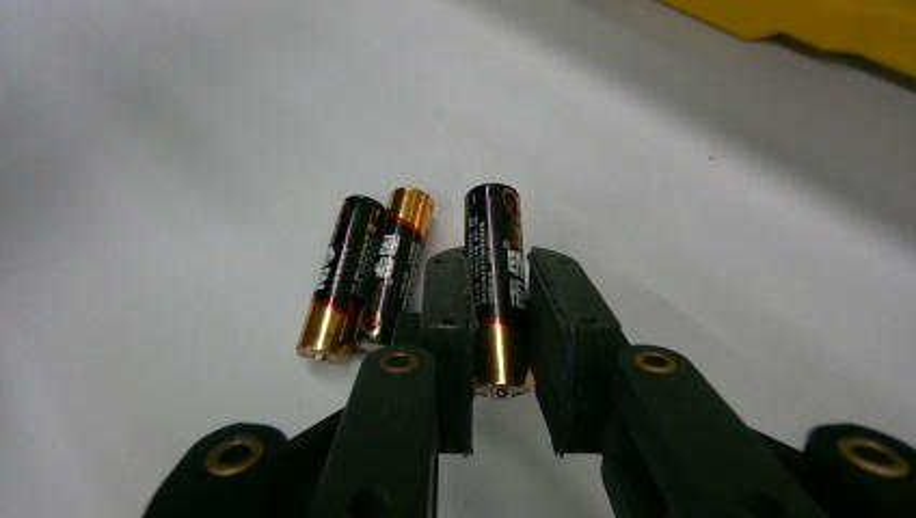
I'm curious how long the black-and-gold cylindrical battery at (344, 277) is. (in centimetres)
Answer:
4.8 cm.
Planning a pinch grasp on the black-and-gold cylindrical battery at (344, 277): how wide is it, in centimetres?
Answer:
1.4 cm.
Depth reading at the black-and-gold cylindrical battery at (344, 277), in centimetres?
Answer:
12.9 cm.
